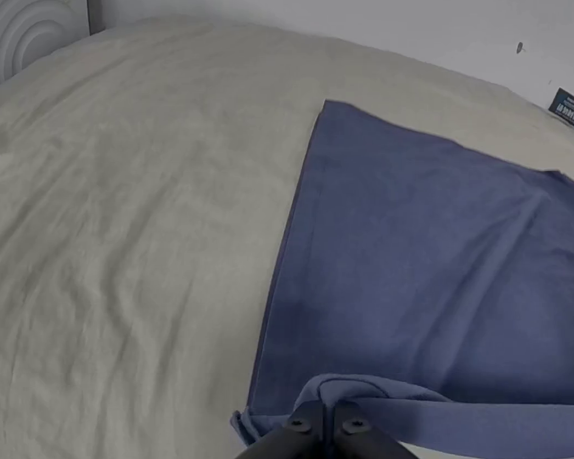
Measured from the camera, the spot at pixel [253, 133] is 36 cm away.
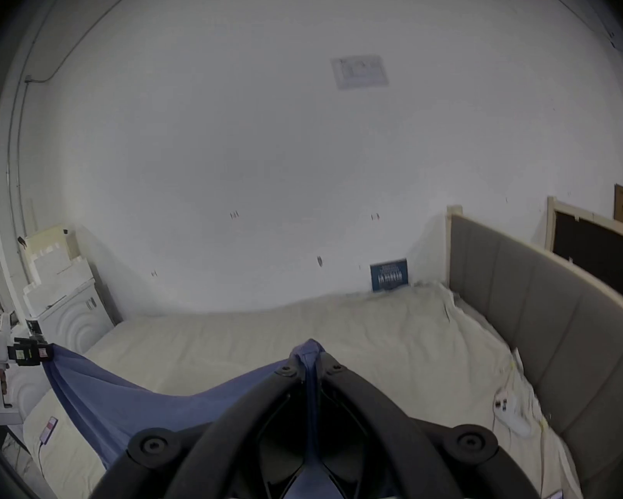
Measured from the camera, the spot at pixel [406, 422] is 5 cm away.
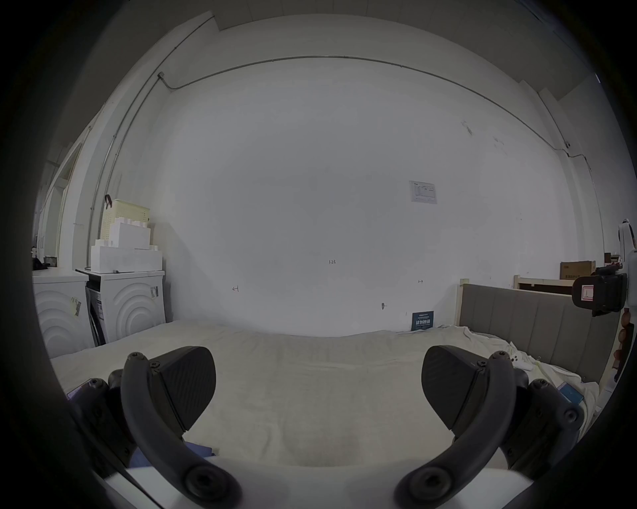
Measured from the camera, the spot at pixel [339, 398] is 49 cm away.
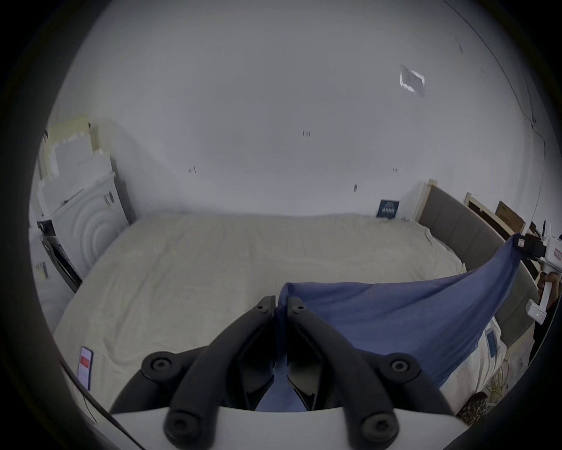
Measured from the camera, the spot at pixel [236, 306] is 46 cm away.
